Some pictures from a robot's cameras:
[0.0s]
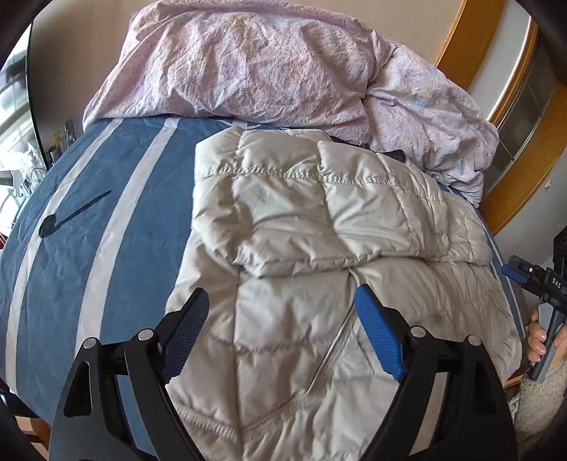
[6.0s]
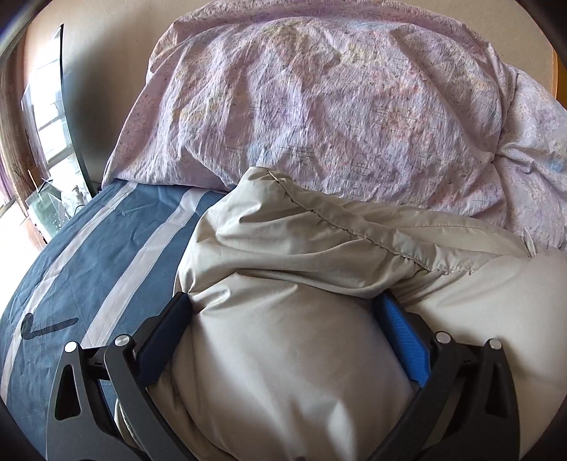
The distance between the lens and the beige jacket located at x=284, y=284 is ten centimetres.
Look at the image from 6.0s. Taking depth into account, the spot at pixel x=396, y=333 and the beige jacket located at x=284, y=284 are six centimetres apart.
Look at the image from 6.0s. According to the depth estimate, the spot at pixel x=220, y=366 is eight centimetres from the camera.
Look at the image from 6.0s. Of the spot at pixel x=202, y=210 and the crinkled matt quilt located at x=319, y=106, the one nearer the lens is the crinkled matt quilt located at x=319, y=106.
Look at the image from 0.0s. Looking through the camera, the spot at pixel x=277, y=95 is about thirty-three centimetres away.
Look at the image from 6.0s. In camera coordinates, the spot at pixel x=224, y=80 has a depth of nineteen centimetres.
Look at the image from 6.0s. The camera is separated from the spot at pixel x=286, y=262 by ten centimetres.
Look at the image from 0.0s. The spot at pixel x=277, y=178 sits twenty-one centimetres from the camera.
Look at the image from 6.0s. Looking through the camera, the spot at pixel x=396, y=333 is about eight centimetres away.
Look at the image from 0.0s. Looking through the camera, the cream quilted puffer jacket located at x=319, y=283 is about eighteen centimetres away.
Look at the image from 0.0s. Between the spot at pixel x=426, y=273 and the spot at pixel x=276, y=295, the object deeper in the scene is the spot at pixel x=426, y=273.
